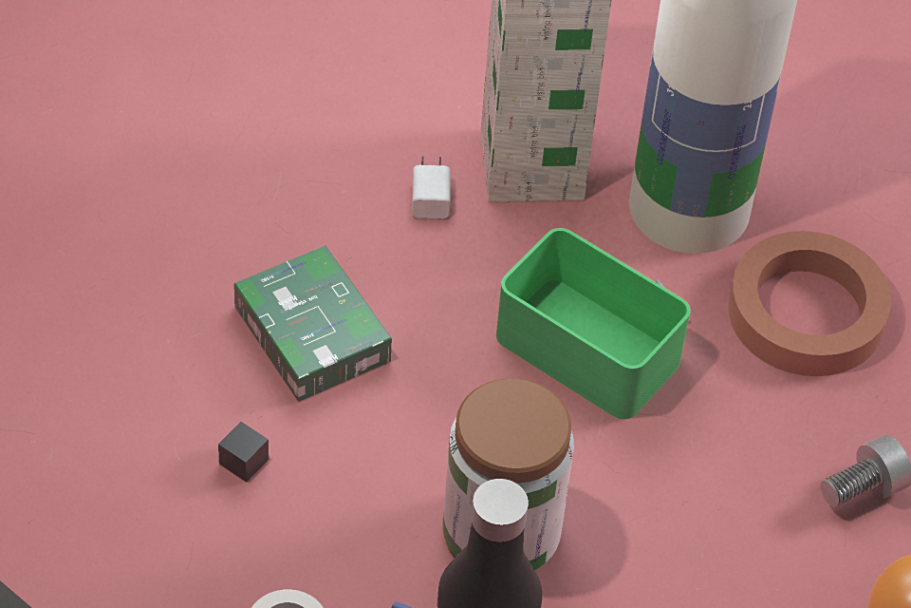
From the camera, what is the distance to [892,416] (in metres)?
1.686

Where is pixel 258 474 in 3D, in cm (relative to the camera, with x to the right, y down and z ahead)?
(-13.0, 11.2, 163.1)

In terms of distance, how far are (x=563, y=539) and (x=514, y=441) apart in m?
0.128

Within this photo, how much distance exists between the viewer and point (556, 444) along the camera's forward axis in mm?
1509

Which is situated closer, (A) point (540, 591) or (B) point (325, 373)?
(A) point (540, 591)

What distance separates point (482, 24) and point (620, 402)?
379 mm

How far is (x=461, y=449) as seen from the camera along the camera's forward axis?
1512 millimetres

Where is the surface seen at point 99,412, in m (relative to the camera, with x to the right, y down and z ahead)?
(-0.238, 0.073, 1.656)

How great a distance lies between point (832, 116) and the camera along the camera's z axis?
6.093 ft

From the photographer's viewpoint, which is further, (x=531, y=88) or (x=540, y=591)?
(x=531, y=88)

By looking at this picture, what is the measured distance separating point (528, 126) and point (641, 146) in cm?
8.1

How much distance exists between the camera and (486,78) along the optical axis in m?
1.778

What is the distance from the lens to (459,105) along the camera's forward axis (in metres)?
1.845

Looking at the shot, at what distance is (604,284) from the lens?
1710mm

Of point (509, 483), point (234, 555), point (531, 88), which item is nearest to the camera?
point (509, 483)

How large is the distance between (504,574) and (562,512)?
193mm

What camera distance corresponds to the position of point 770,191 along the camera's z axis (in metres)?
1.807
